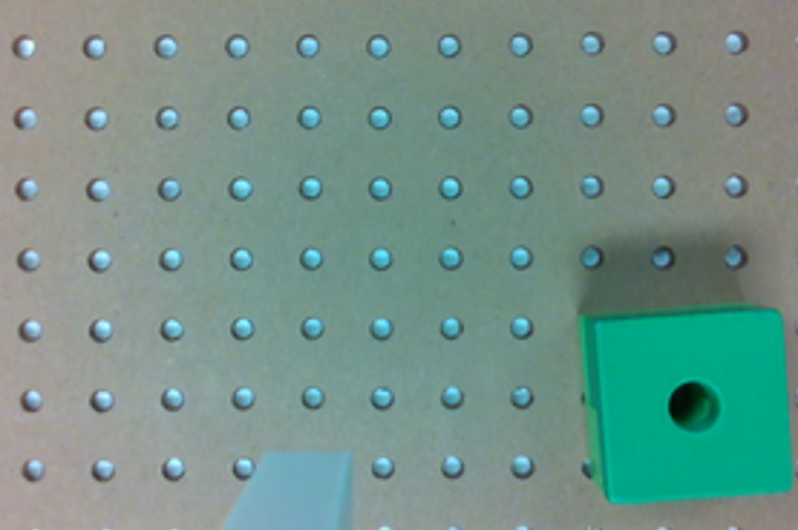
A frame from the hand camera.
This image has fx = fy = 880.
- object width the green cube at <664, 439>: 6.4 centimeters
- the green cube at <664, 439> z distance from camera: 29.1 centimeters
